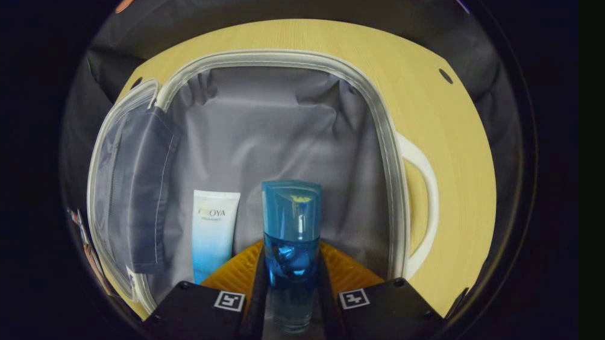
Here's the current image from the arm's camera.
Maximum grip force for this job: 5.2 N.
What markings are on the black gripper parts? They have square black-and-white fiducial-style markers.
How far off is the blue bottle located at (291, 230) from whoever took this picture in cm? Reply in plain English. About 10.9 cm.
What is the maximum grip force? 5.2 N
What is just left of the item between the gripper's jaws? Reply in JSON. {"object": "white and blue squeeze tube"}
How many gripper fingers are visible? There are two gripper fingers visible.
